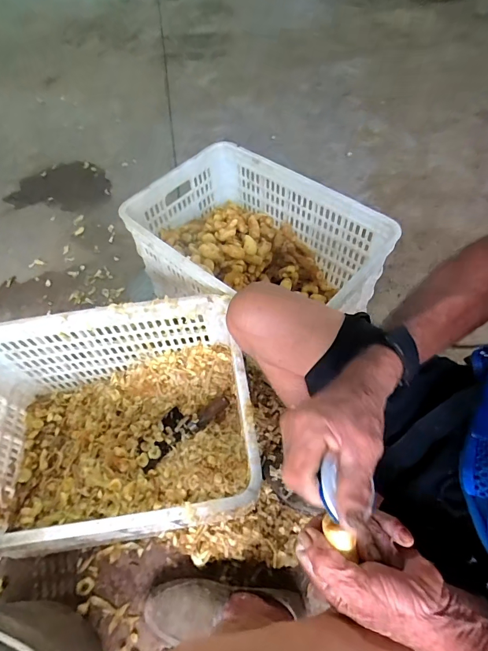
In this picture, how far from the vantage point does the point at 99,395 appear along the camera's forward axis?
835 mm

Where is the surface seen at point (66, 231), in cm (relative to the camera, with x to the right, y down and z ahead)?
(-59.2, -31.3, 122.8)

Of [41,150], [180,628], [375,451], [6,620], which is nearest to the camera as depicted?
[375,451]

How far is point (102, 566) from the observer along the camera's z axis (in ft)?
2.288

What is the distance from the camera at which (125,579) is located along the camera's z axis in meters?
0.688

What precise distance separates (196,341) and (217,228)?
1.034ft

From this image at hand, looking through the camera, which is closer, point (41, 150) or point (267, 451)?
point (267, 451)

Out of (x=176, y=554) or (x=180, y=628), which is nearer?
(x=180, y=628)

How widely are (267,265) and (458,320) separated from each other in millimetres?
670

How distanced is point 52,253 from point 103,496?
2.622 feet

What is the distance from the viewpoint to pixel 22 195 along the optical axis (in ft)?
4.381

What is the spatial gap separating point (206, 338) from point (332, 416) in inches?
20.02

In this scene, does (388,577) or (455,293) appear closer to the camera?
(388,577)

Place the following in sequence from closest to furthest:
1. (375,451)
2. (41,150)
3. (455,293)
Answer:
(375,451) → (455,293) → (41,150)

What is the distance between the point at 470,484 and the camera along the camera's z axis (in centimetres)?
34.7

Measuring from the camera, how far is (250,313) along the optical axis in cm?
51.9

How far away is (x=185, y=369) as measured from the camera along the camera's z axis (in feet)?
2.590

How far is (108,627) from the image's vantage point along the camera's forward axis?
650 millimetres

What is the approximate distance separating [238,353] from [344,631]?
374 millimetres

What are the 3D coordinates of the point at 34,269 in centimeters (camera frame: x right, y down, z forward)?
(-64.8, -17.4, 114.1)

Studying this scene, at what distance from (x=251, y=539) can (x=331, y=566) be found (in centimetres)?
42.3

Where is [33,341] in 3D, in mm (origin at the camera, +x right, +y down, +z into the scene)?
(-403, 30, 706)

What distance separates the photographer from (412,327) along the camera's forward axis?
1.174ft
